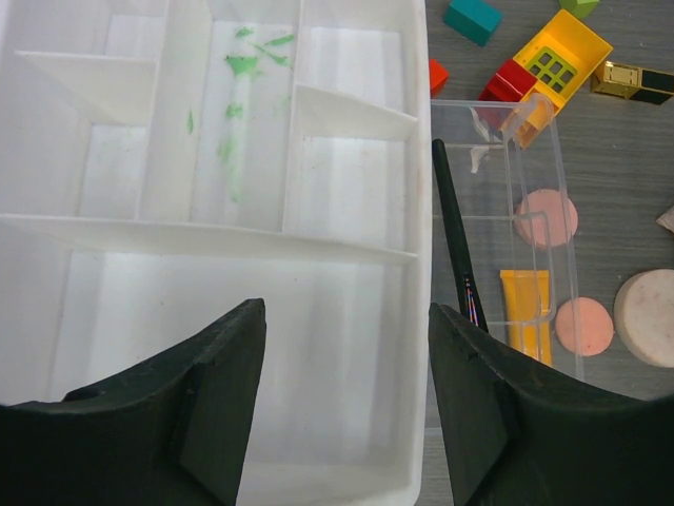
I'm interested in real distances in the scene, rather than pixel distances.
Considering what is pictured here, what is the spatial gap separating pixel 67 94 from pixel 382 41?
14.8 centimetres

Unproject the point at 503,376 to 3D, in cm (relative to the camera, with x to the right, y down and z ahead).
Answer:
(3.0, 2.2, 8.1)

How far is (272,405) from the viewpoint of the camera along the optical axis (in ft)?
0.634

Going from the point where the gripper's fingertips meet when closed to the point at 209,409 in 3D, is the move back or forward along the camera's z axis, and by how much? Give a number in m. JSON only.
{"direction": "back", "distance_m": 0.059}

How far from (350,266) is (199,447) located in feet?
0.425

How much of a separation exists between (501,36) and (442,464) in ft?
1.388

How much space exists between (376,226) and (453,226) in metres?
0.146

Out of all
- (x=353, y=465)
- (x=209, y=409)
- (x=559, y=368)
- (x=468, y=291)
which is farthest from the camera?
(x=559, y=368)

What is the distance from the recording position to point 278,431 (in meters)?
0.190

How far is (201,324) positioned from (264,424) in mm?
52

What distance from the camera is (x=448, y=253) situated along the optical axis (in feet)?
1.231

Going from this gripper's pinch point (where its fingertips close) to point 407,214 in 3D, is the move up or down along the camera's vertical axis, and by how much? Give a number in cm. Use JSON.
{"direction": "up", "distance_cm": 3.6}

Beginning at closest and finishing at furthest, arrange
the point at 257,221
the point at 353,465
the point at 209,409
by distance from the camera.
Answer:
the point at 209,409 < the point at 353,465 < the point at 257,221

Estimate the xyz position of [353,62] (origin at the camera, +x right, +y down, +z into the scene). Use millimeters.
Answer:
(8, -94, 226)

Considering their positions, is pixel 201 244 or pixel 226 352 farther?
pixel 201 244

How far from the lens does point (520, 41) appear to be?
1.529ft

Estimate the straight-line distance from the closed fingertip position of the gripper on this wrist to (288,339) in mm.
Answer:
61

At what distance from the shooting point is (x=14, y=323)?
176mm

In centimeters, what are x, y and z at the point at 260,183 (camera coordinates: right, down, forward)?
(-3.5, -3.2, 21.2)

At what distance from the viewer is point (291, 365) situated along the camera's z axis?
198mm

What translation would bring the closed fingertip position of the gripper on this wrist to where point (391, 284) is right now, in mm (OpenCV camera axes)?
(22, -5, 55)

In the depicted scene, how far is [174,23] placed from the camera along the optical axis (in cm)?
19.6

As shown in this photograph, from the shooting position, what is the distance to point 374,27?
0.749 ft

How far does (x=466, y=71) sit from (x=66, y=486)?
486mm

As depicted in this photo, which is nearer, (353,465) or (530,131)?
(353,465)

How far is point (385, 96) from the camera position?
22.2 centimetres

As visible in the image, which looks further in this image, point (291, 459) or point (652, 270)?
point (652, 270)
